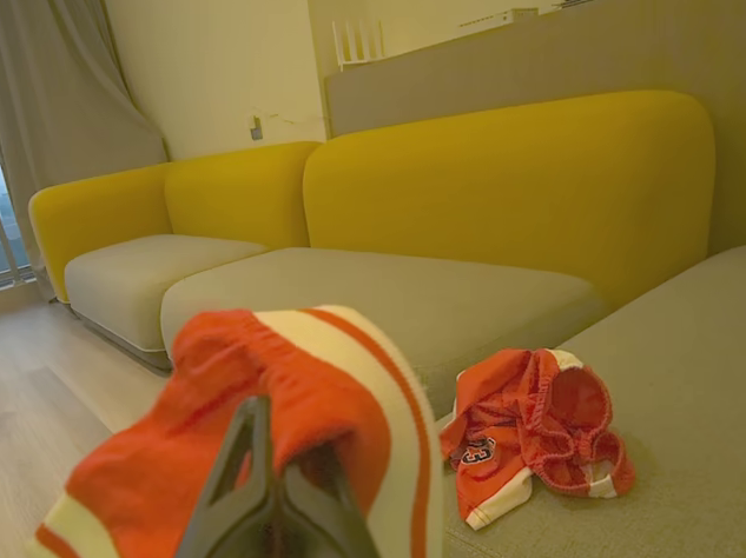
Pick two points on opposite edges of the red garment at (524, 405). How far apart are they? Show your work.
True size ≈ 13.6 cm
Edge pixels: (511, 349), (543, 481)
Size in pixels = √((543 - 511)² + (481 - 349)²) = 136 px
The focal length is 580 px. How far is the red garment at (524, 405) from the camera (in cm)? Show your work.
Distance from the camera = focal length · true size / size in pixels = 580 · 13.6 / 136 = 58.0 cm
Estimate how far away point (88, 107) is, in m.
3.354
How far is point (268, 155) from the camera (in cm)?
215.5
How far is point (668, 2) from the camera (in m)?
1.170
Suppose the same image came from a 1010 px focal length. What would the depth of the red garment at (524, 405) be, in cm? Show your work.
Distance from the camera = focal length · true size / size in pixels = 1010 · 13.6 / 136 = 101.0 cm
